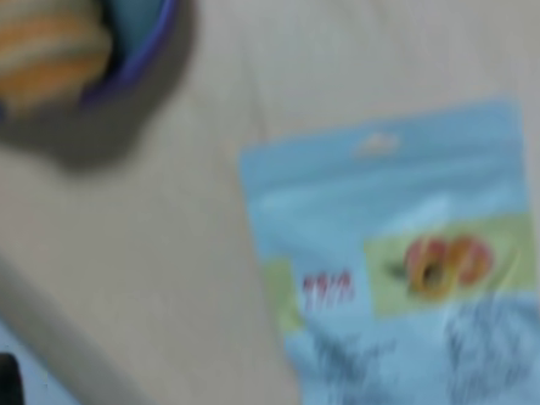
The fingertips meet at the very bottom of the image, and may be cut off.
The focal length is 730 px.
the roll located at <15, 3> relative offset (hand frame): left by 10.9 cm, up by 3.9 cm, forward by 20.6 cm
